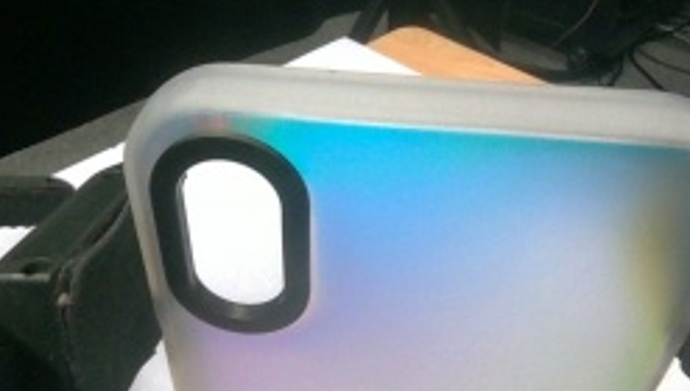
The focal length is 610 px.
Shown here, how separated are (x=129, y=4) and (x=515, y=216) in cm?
117.8

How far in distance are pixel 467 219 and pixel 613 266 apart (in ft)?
0.06

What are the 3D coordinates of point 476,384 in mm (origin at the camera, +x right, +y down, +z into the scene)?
(17, 25, 81)

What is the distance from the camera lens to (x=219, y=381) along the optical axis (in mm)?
83

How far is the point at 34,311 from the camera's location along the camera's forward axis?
65 mm

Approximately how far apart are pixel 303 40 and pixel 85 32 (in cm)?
61.7

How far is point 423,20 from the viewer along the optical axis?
1.60 meters

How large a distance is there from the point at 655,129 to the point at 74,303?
0.06 meters

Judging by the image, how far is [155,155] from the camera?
64 mm

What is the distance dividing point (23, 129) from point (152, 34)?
30.0cm

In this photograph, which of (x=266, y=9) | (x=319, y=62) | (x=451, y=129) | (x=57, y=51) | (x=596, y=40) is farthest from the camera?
(x=596, y=40)

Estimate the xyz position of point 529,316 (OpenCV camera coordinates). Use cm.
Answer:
(2.2, 1.4, 7.4)

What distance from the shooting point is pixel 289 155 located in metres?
0.06

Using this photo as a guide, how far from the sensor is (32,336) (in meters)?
0.07

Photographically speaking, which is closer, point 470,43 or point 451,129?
point 451,129

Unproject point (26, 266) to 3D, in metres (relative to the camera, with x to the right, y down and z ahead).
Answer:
(-0.035, 0.008, 0.066)

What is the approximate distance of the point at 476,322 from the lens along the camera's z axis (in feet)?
0.24

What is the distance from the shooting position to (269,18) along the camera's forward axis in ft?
4.62

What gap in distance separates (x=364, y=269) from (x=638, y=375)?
3.9 centimetres

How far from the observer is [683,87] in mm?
1631

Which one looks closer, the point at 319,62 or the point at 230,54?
the point at 319,62

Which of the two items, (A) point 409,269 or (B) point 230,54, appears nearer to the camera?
(A) point 409,269

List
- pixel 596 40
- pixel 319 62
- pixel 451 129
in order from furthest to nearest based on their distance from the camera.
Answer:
pixel 596 40, pixel 319 62, pixel 451 129
